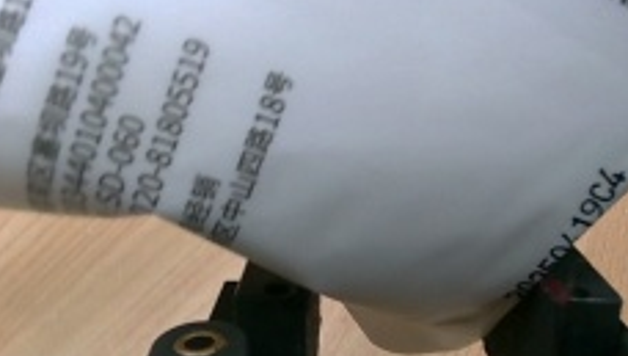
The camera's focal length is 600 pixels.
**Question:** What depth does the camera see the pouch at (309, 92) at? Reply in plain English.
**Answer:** Around 5cm.

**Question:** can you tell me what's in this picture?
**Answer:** a close-up of a white package with dark printed chinese text and numbers, held above a wood-grain surface with black gripper parts at the bottom.

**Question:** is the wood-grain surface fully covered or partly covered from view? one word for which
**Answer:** partly

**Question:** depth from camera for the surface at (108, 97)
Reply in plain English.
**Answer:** Around 6cm.

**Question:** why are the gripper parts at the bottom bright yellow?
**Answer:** they're actually black, not bright yellow.

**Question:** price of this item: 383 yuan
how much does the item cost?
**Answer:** 383 yuan

